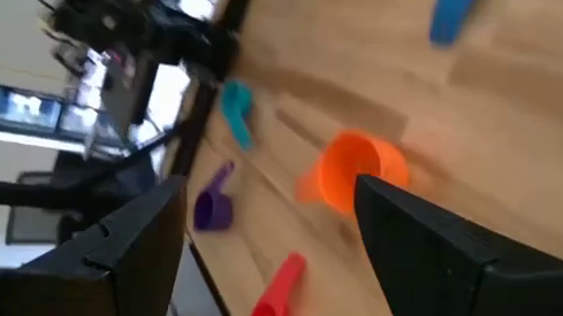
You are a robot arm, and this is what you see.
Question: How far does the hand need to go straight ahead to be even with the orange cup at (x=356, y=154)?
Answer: Estimated 0.252m.

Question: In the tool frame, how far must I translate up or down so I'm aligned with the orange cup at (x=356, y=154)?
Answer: You'd move 0.105m down.

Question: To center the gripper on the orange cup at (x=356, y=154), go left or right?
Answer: From what I can see, right.

